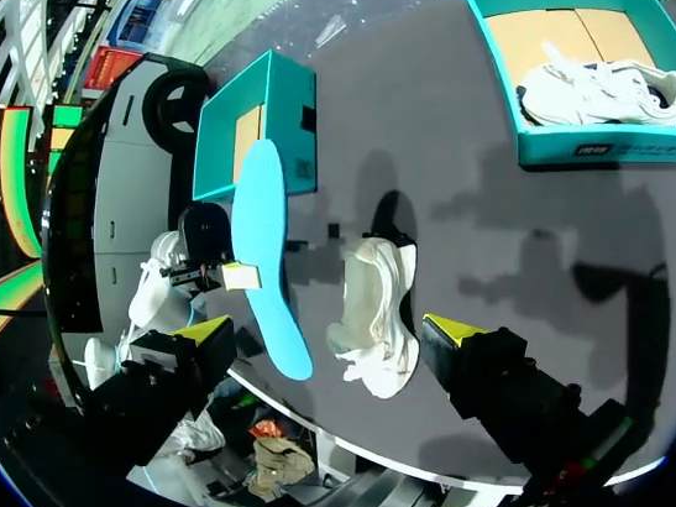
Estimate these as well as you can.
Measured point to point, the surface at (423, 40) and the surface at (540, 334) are 54.4 centimetres apart.
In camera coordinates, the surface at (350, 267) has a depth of 38.9 centimetres.
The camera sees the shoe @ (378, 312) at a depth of 34.7 centimetres.
